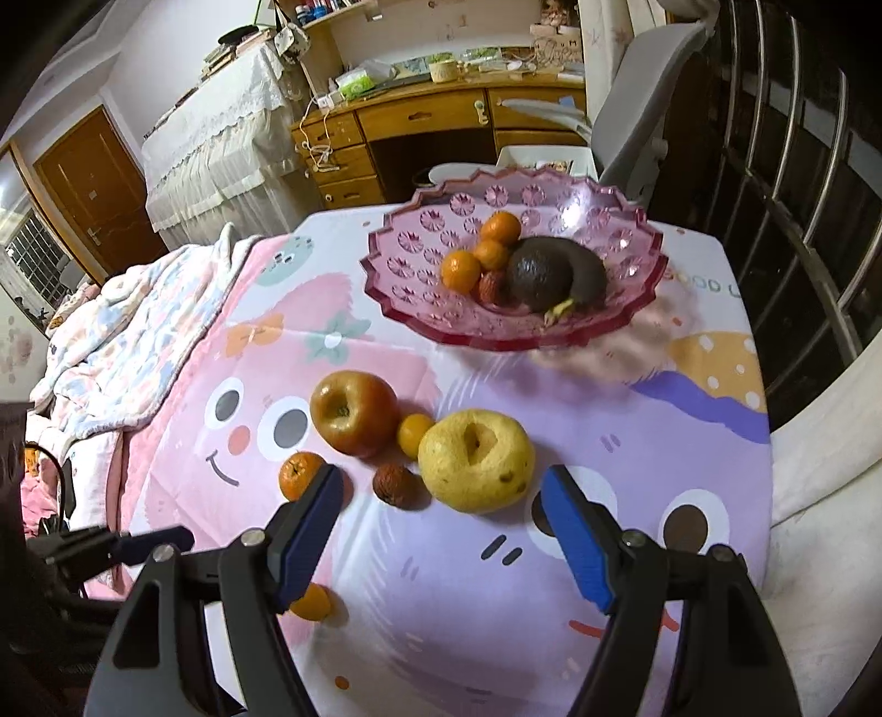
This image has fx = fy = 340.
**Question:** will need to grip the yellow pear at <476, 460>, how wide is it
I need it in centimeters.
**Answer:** I'd say 6.8 cm.

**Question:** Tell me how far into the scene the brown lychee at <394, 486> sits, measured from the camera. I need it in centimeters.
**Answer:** Roughly 22.0 cm from the viewpoint.

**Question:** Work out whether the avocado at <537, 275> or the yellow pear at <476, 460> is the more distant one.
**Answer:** The avocado lies farther out.

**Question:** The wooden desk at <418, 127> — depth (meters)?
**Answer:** The camera is 0.935 m from the wooden desk at <418, 127>.

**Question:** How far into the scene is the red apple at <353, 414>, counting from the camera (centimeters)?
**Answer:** Estimated at 22.8 cm.

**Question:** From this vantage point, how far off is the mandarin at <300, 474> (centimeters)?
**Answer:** Looks like 22.7 cm.

